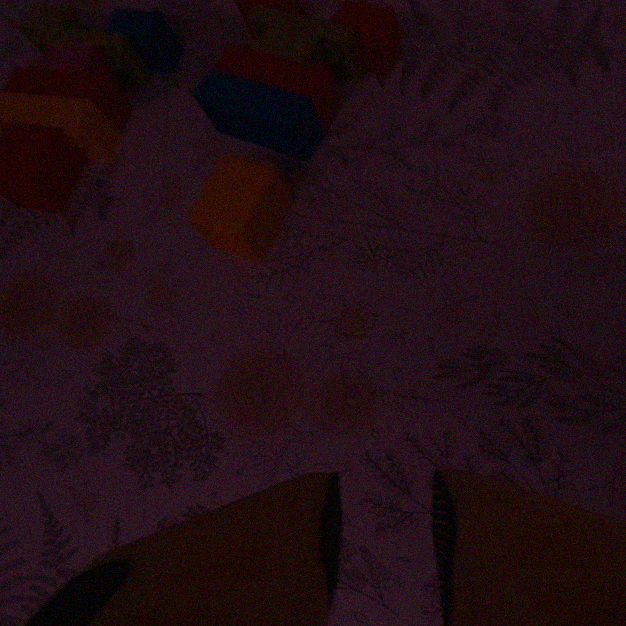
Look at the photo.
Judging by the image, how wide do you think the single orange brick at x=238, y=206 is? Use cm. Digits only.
4.2
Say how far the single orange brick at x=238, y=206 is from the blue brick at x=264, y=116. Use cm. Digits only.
5.1
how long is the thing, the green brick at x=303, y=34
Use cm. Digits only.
6.6
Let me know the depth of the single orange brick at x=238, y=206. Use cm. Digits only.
26.0
